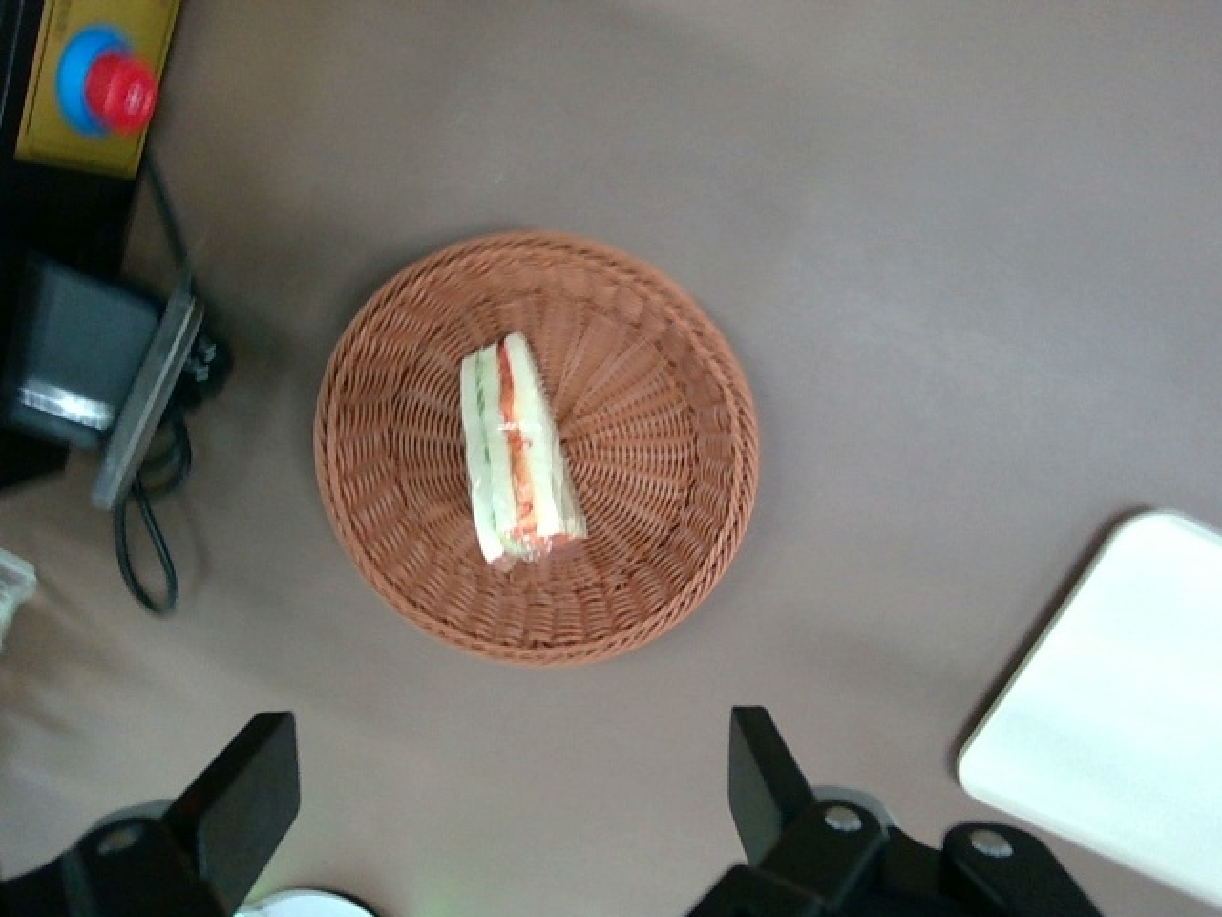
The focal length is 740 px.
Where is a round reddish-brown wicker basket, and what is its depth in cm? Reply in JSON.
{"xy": [650, 342], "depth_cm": 50.2}
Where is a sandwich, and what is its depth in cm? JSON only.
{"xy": [518, 449], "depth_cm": 44.2}
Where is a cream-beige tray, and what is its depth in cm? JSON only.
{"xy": [1129, 725], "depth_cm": 57.3}
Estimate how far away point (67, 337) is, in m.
0.474
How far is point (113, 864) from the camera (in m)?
0.095
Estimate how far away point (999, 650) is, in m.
0.566
